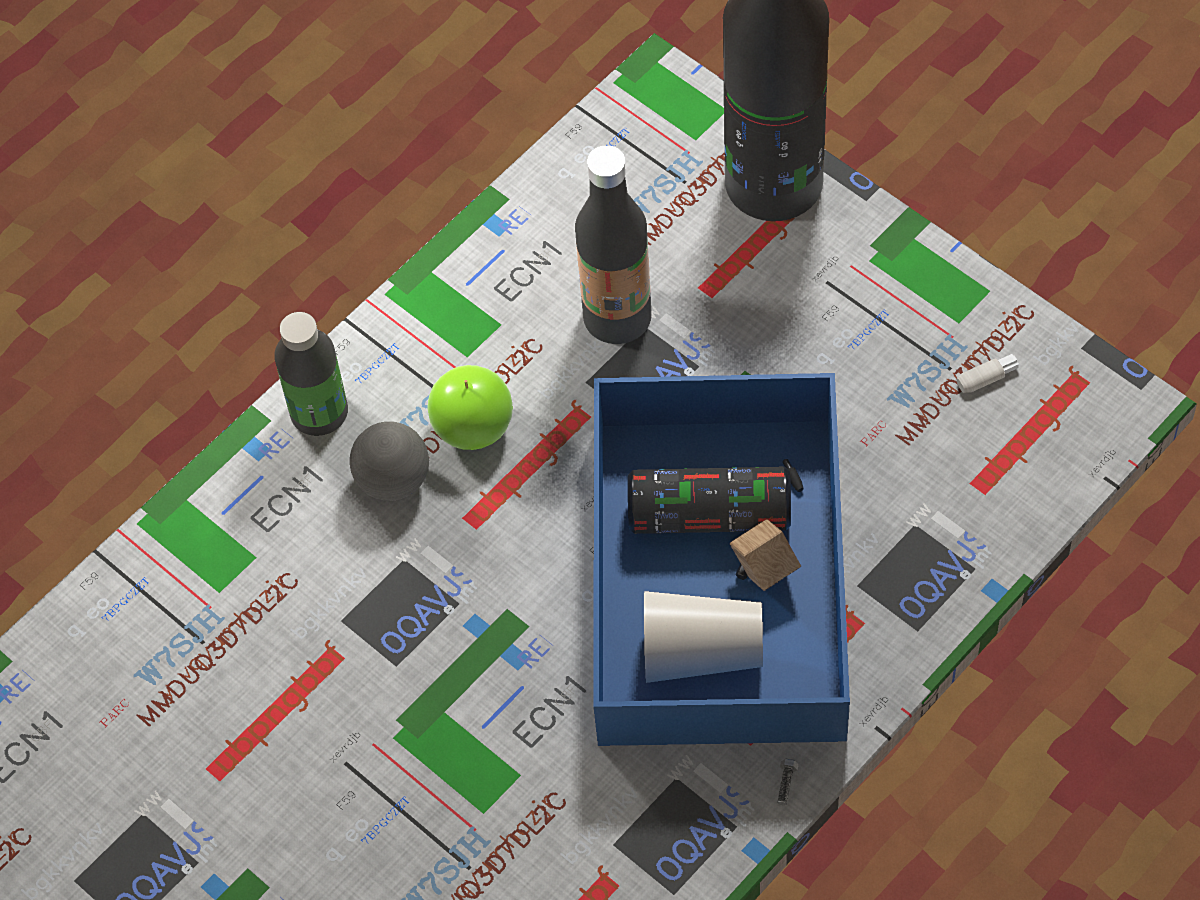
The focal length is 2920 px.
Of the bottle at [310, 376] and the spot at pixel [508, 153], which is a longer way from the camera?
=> spot at pixel [508, 153]
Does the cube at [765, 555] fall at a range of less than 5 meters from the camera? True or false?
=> true
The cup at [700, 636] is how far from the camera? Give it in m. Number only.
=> 2.31
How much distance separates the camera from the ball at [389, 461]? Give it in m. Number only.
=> 2.41
